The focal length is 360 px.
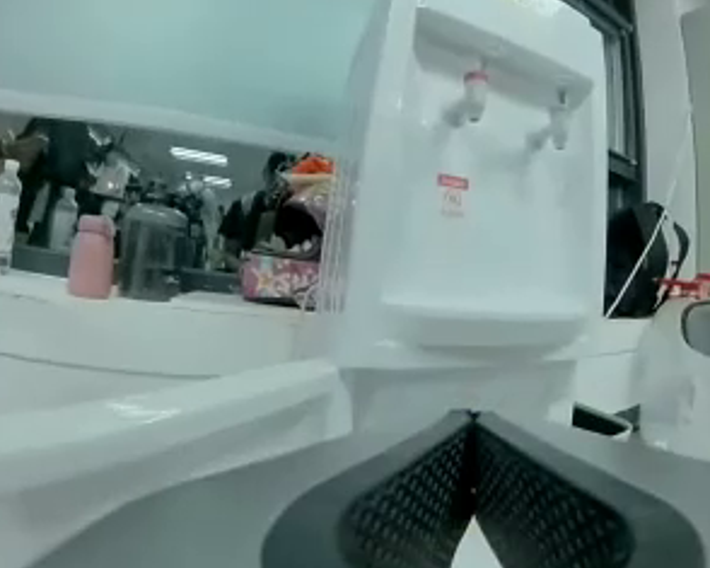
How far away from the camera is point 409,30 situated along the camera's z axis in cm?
29.5

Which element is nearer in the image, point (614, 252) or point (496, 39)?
point (496, 39)

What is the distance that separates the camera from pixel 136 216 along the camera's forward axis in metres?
0.670

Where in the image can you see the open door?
(97,443)

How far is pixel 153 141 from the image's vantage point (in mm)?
894

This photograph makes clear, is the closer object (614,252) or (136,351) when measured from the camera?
(136,351)

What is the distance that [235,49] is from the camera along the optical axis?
88.2 centimetres

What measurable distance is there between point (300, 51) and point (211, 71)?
0.248 meters

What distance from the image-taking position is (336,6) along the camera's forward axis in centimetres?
93.7

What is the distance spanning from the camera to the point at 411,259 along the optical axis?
1.104ft

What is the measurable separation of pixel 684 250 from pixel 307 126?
1.317 meters

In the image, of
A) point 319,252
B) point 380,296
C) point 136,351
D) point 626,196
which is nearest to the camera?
point 380,296

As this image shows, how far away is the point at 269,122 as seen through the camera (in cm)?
93.3

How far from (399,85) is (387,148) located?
62 millimetres

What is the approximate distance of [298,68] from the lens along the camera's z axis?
3.067 feet

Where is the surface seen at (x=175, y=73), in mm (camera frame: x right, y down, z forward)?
(-487, -511, 848)

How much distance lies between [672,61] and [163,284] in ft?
6.732

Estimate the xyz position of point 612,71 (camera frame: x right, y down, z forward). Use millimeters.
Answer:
(1181, -1029, 1265)
